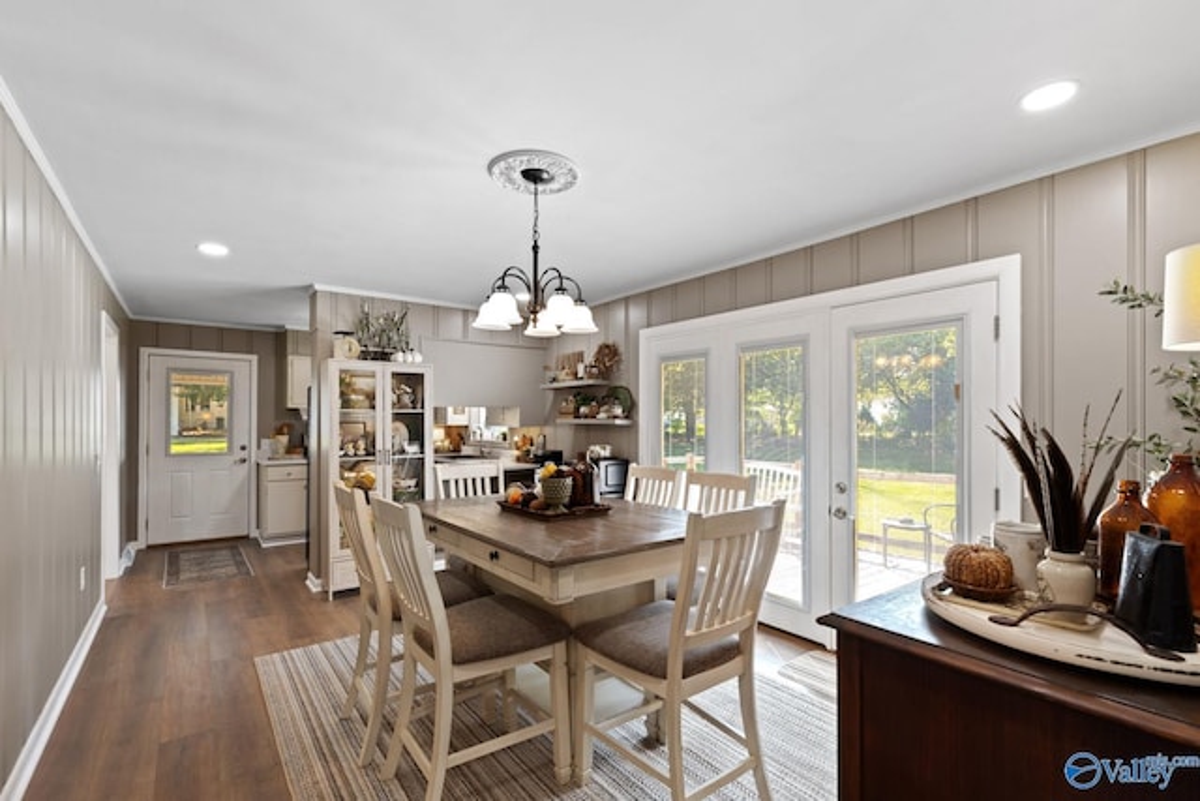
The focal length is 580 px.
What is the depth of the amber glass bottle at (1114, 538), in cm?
108.5
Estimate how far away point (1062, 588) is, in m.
1.054
